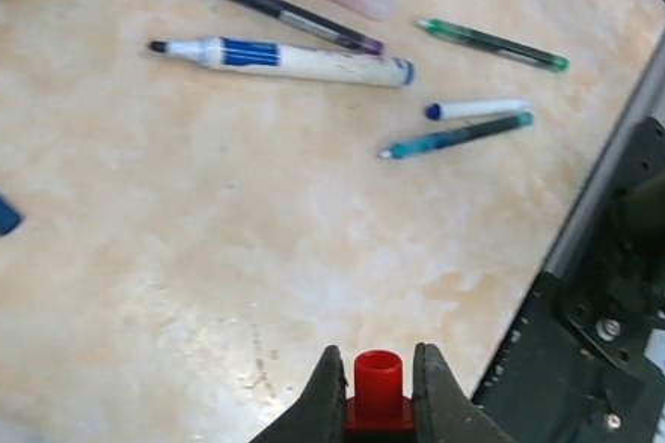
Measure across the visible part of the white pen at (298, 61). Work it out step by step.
True size ~ 13.6 cm
Opposite edges: (149, 46), (413, 74)
Apparent size = sqrt((413 - 149)**2 + (74 - 46)**2) = 265 px
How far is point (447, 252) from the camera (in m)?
0.351
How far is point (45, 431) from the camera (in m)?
0.230
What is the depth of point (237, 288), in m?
0.283
